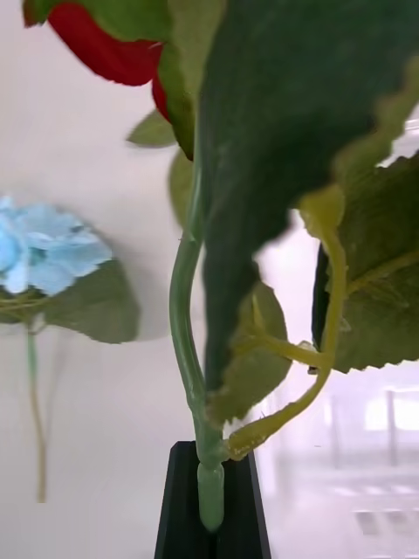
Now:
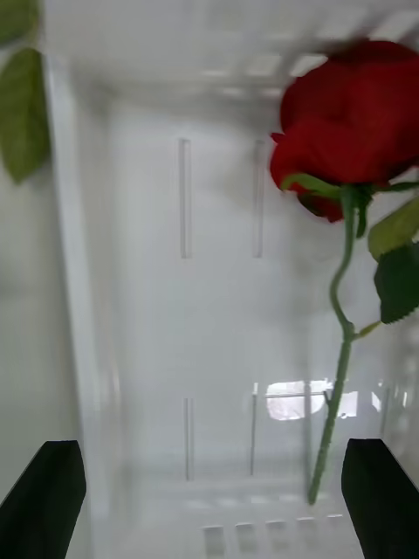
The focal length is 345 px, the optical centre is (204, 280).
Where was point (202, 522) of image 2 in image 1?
[353, 507]
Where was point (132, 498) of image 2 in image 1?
[288, 484]
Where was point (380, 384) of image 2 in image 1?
out of view
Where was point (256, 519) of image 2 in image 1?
[405, 506]
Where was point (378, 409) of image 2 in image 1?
out of view
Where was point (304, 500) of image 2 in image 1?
out of view
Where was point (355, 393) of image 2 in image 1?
out of view
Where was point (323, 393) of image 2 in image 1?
out of view
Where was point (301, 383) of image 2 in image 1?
out of view
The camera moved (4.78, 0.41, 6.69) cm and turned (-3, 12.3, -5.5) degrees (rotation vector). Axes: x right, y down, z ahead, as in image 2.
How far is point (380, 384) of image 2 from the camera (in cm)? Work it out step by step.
Match in image 1: out of view, so can't triangulate
Estimated depth ≈ 27.0 cm
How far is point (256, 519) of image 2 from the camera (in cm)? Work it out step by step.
Match in image 1: (405, 506)
Lens distortion: small
Without the rotation = (405, 506) rotated by (3, -12.3, 5.5) degrees = (293, 476)
Shift in y = 476 − 519 = -43 px
Pixels from centre = 476 − 280 = 196 px
Depth = (focal length × move down − pixels from centre × move ahead) / shift = (345 × 0.41 − 196 × 6.69) / (-43) = (141.45 − 1311.24) / (-43) = -1169.79 / (-43) = 27.2 cm
